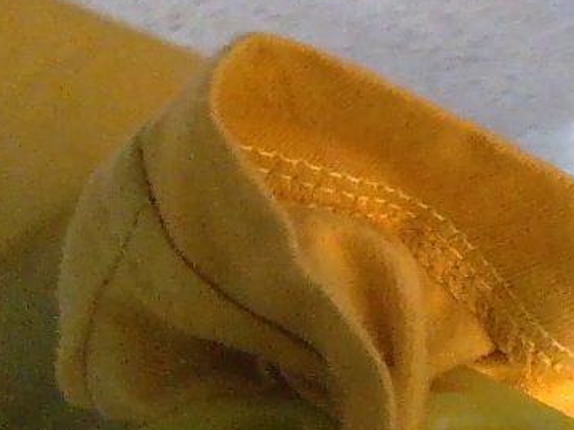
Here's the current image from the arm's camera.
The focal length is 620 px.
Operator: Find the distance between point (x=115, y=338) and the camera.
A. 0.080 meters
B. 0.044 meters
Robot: A. 0.080 meters
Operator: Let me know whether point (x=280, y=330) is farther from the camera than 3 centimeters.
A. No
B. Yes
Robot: B. Yes
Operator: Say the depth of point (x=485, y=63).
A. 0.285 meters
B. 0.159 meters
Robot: A. 0.285 meters
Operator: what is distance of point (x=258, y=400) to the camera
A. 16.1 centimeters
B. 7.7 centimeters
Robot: B. 7.7 centimeters
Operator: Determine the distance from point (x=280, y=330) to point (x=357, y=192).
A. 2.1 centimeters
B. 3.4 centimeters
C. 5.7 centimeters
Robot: A. 2.1 centimeters
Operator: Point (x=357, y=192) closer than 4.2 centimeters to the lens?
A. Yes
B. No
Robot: B. No
